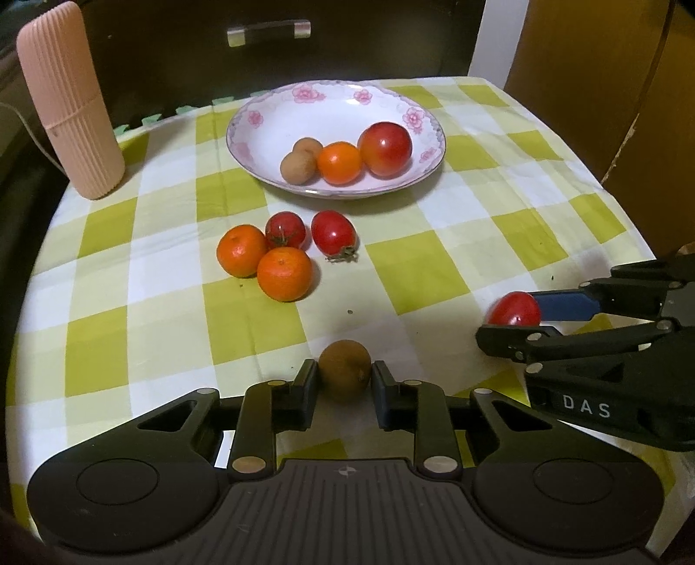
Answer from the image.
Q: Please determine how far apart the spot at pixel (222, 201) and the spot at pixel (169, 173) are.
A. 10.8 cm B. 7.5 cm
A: B. 7.5 cm
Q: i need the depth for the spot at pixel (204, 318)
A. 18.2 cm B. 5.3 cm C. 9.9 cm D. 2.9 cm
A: A. 18.2 cm
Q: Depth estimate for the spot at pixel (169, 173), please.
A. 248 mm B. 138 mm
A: A. 248 mm
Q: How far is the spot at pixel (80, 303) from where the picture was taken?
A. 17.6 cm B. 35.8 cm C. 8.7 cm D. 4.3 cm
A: A. 17.6 cm
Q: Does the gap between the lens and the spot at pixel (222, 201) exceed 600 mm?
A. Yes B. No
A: B. No
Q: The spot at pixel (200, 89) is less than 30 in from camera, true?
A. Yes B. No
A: A. Yes
